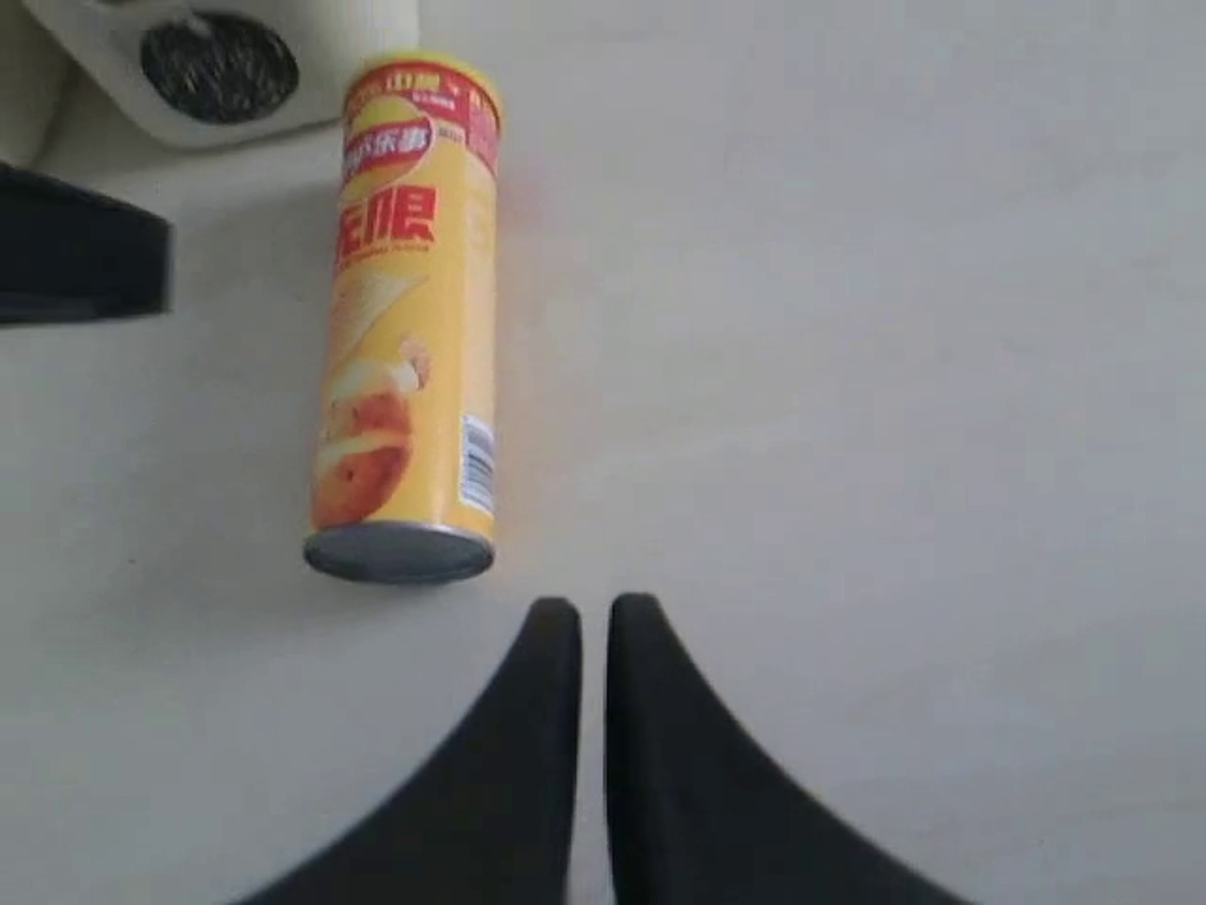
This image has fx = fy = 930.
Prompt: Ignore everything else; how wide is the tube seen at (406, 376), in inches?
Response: 2.4 inches

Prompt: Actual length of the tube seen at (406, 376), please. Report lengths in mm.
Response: 219 millimetres

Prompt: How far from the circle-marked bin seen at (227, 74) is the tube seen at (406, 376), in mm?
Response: 202 millimetres

